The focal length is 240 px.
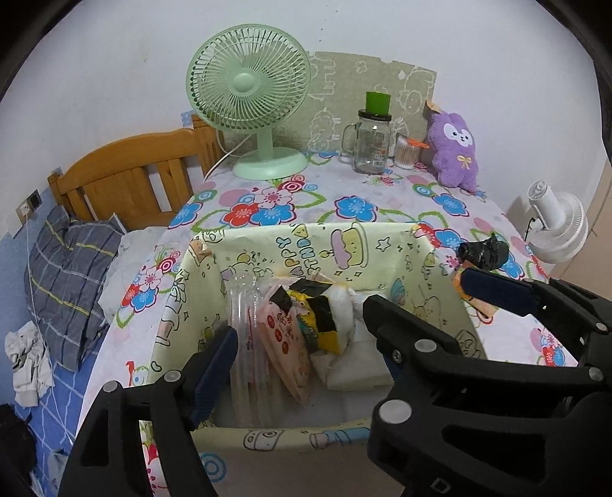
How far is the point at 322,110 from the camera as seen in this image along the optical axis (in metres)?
0.508

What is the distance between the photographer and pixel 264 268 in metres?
0.200

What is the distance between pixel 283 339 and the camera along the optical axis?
0.149 m

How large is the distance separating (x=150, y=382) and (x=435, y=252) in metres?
0.215

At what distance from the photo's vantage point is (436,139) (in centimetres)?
45.6

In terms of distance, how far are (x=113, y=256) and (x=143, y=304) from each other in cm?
55.0

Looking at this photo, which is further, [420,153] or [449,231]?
[420,153]

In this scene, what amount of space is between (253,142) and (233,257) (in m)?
0.511

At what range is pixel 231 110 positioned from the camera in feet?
1.051

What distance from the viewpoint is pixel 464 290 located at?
0.426 ft

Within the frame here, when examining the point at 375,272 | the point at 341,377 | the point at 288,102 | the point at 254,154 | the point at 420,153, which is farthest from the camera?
the point at 420,153

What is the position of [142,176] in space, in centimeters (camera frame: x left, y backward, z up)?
(54.9, -59.3, 30.2)

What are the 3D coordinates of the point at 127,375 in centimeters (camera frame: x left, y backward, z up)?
(19.7, -17.9, -11.8)

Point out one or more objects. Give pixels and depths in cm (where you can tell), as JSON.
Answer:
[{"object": "pink packet", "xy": [285, 336], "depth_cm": 15.2}, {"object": "yellow-black packet", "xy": [318, 317], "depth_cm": 16.5}, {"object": "white fan", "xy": [555, 225]}, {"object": "plaid pillow", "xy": [65, 275]}, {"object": "yellow cartoon-print box", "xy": [344, 244], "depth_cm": 19.6}, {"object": "black crumpled bag", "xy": [484, 252], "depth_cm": 27.1}]

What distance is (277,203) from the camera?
39.5 centimetres

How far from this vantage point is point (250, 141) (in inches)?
22.35

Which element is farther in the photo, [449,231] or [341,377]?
[449,231]

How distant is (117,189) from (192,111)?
0.428 m
